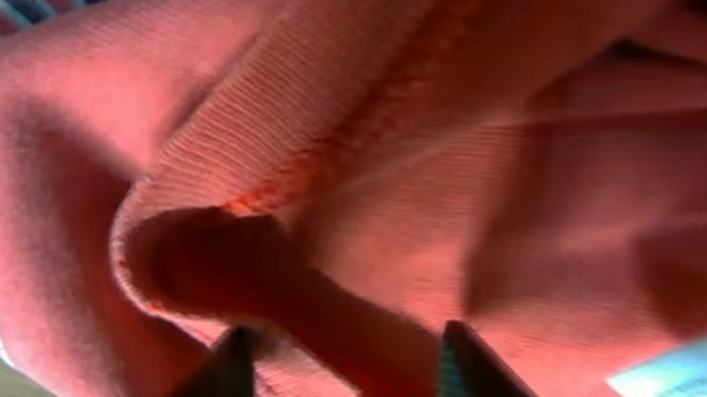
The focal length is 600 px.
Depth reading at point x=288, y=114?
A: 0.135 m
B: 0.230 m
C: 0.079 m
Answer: C
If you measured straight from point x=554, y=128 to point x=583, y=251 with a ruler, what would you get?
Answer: 0.021 m.
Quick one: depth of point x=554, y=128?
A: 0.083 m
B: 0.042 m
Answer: A
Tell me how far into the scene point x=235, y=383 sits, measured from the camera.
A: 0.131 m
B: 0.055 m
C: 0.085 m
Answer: C
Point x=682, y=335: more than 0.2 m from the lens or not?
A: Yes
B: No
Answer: B
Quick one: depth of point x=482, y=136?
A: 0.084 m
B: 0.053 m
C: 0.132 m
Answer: A
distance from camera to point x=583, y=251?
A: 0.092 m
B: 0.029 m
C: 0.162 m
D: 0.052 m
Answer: A
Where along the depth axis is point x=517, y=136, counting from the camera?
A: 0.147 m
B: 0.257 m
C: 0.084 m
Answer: C
